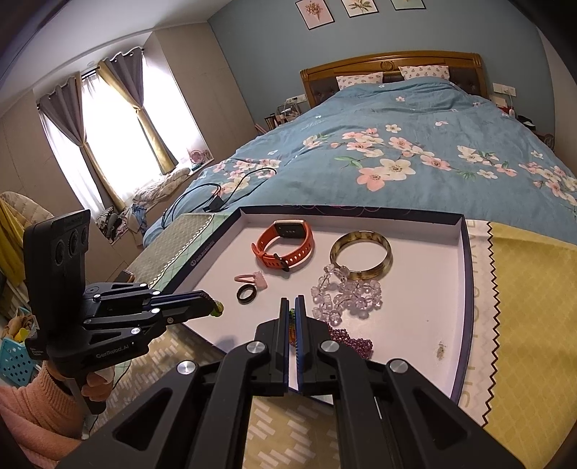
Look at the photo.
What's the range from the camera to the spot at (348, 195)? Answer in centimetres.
Roughly 42.9 cm.

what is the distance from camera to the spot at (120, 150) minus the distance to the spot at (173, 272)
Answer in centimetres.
137.1 cm.

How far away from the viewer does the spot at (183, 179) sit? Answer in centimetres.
The camera is 204.3 cm from the spot at (183, 179).

